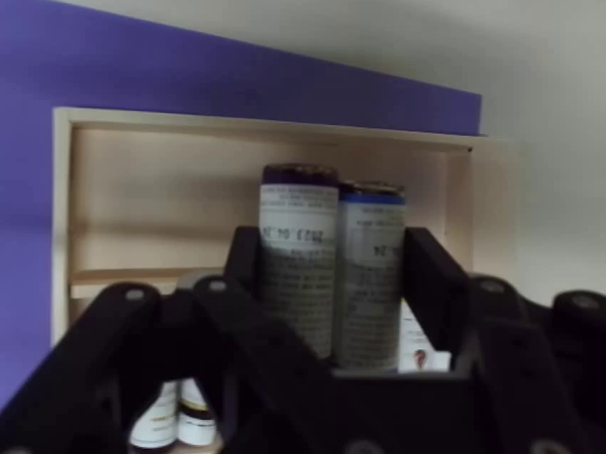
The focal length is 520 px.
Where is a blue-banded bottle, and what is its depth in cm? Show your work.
Pixel: (370, 262)
Endpoints: (337, 276), (399, 278)
Size in the image = √((399 − 337)² + (278 − 276)²) = 62 px
Real size ≈ 1.9 cm
Distance = focal length × real size / size in the image = 520 × 1.9 / 62 = 15.9 cm
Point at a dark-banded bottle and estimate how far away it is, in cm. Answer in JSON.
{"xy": [299, 247], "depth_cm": 15.0}
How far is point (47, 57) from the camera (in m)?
0.27
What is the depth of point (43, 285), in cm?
27.3
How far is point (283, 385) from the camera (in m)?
0.09
